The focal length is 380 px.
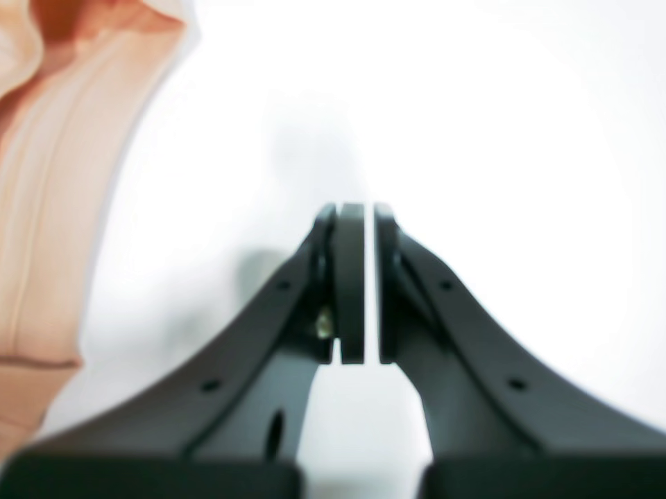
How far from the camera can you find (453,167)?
0.19m

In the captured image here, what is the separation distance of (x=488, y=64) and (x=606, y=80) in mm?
74

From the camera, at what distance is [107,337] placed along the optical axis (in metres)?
0.17

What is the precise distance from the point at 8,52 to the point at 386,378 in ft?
0.68

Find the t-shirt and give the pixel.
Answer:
(11, 208)

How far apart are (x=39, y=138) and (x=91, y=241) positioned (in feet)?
0.14

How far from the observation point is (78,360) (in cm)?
15.8

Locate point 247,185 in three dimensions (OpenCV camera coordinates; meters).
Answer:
(-0.038, -0.029, 0.177)

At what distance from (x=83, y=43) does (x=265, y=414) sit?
0.17 metres

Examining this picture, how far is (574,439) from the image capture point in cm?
4.6

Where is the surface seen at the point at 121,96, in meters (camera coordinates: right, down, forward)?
(-0.088, -0.064, 0.167)

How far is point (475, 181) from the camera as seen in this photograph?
7.45 inches

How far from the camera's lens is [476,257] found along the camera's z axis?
18.4cm

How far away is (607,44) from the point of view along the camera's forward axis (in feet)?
0.69

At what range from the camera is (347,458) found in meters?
0.16
